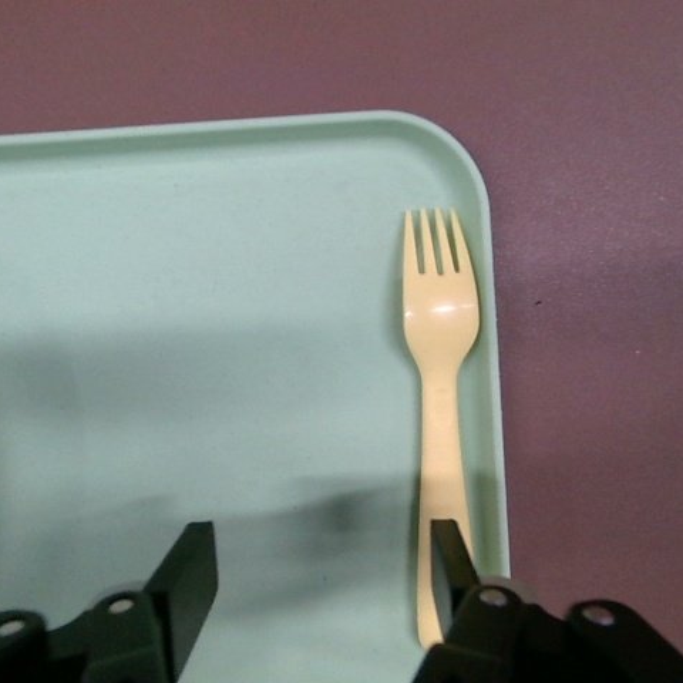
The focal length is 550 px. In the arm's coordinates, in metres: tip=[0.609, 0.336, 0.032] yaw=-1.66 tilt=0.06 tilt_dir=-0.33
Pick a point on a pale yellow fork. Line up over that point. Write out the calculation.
Pale yellow fork: at (438, 356)
Where the gripper would land: (326, 510)
Offset right in the picture ≈ 0.039 m
Offset up in the picture ≈ 0.054 m
Picture right, in the arm's axes = (cos(yaw), sin(yaw)) = (cos(-1.66), sin(-1.66)) = (-0.089, -0.996)
Picture up, in the arm's axes = (-sin(yaw), cos(yaw)) = (0.996, -0.089)
Move = offset right × picture right + offset up × picture up = 0.039 × (-0.089, -0.996) + 0.054 × (0.996, -0.089) = (0.050, -0.044) m
Goal = tip + move = (0.609, 0.336) + (0.050, -0.044) = (0.659, 0.292) m
Distance to move = √(0.050² + (-0.044)²) = 0.067 m
Lined up already (within 0.02 m)? 0.067 ≥ 0.02, so no
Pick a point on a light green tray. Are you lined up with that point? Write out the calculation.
Light green tray: at (185, 285)
Where the gripper would land: (326, 510)
Offset right in the picture ≈ -0.046 m
Offset up in the picture ≈ 0.079 m
Picture right, in the arm's axes = (cos(yaw), sin(yaw)) = (cos(-1.66), sin(-1.66)) = (-0.089, -0.996)
Picture up, in the arm's axes = (-sin(yaw), cos(yaw)) = (0.996, -0.089)
Move = offset right × picture right + offset up × picture up = -0.046 × (-0.089, -0.996) + 0.079 × (0.996, -0.089) = (0.083, 0.039) m
Goal = tip + move = (0.609, 0.336) + (0.083, 0.039) = (0.692, 0.375) m
Distance to move = √(0.083² + 0.039²) = 0.092 m
Lined up (within 0.02 m)? 0.092 ≥ 0.02, so no
